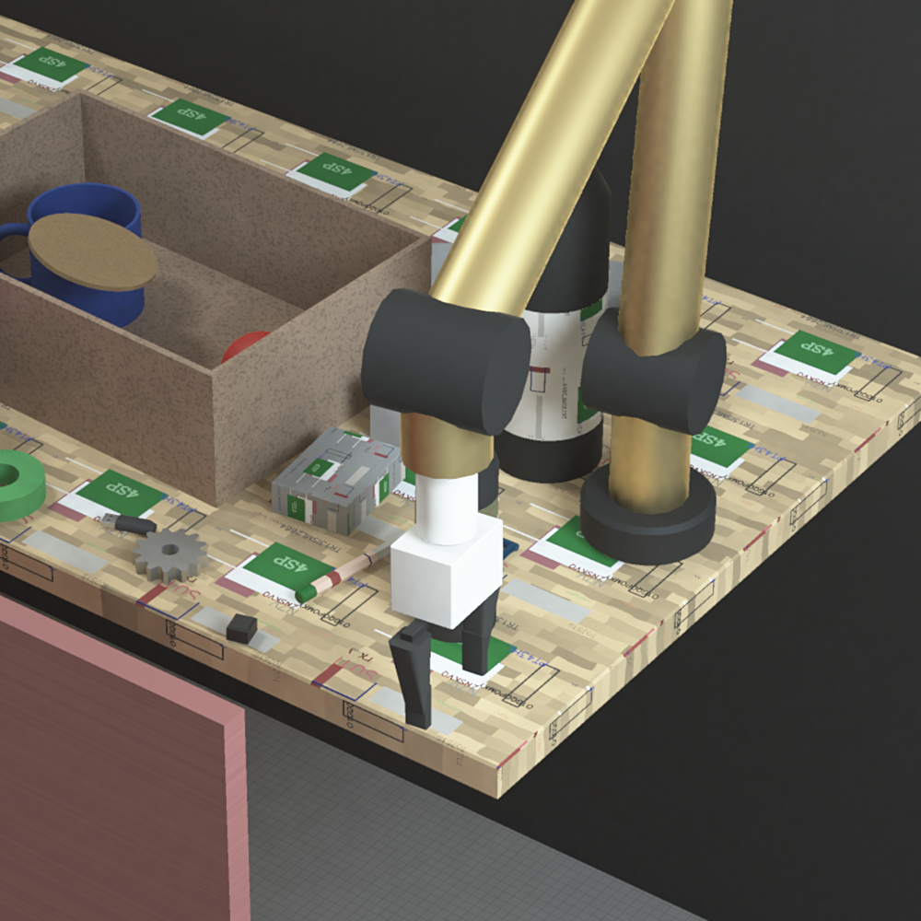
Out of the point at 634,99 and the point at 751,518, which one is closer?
the point at 751,518

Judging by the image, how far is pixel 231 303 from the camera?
319.1cm

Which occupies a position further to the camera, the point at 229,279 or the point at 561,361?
the point at 229,279

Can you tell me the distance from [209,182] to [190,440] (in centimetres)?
32.9

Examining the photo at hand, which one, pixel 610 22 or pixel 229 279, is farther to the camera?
pixel 229 279

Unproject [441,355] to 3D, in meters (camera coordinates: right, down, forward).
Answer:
(-0.012, -0.067, 2.442)

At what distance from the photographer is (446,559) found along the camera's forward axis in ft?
8.259

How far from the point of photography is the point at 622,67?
2.559m

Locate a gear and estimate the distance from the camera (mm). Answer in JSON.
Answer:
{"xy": [169, 555], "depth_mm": 2883}

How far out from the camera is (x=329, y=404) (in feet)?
9.927

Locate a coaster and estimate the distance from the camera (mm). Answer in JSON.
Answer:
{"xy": [92, 252], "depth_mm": 3062}

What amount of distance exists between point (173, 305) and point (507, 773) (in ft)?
2.119

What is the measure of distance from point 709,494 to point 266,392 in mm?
346

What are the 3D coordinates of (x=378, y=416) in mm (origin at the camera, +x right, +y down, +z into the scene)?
(-63, -34, 3013)

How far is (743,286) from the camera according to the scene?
3348 millimetres

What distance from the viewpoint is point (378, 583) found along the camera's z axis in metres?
2.877

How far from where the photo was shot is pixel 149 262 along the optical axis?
3.078 metres

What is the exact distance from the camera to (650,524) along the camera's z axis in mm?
2882

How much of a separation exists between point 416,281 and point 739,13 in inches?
15.03
